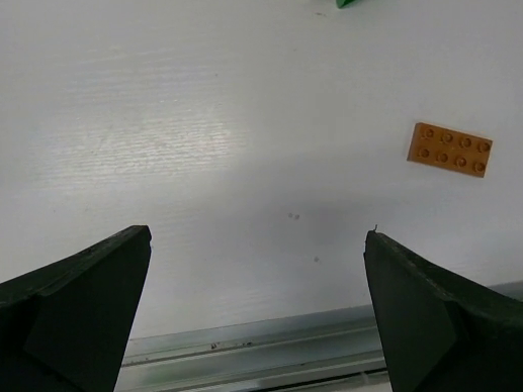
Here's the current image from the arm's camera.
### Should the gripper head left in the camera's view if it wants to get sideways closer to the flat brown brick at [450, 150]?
No.

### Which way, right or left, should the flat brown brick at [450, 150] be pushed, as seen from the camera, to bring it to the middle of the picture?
Left.

